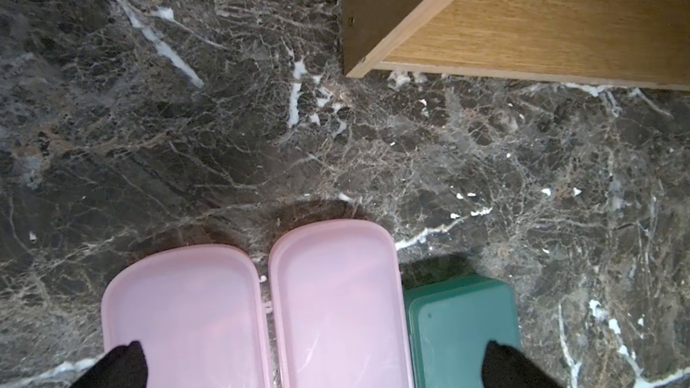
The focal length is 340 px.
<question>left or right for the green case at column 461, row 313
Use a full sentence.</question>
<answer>With respect to the fingers, the green case at column 461, row 313 is located on the right.</answer>
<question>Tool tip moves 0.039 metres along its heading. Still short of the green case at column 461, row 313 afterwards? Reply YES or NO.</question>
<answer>YES</answer>
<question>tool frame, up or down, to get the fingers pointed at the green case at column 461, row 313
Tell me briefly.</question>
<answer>It's down.</answer>
